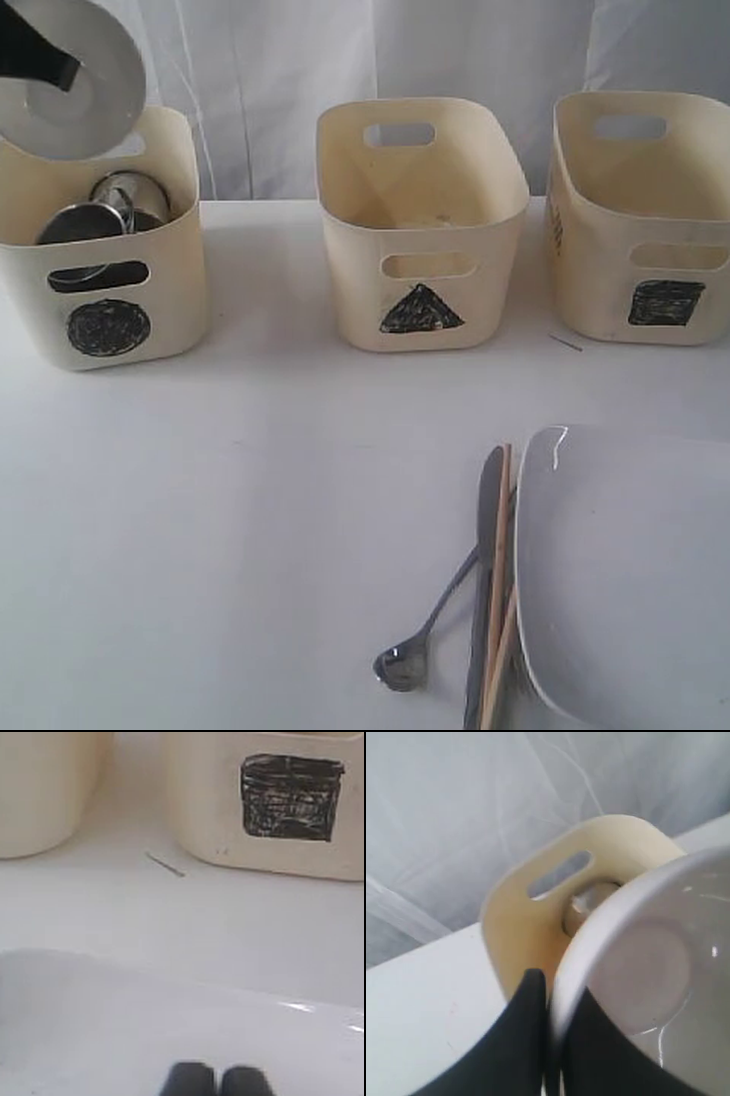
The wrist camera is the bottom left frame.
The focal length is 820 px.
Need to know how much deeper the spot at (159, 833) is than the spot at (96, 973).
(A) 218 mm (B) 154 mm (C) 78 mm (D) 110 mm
(B)
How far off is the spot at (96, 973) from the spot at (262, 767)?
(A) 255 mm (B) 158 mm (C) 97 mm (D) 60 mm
(B)
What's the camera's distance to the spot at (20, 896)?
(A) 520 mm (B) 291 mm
(A)
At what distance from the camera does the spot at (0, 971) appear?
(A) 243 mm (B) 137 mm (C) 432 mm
(C)
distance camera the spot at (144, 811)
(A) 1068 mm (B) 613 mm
(B)
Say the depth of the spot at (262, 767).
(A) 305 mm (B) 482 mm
(B)
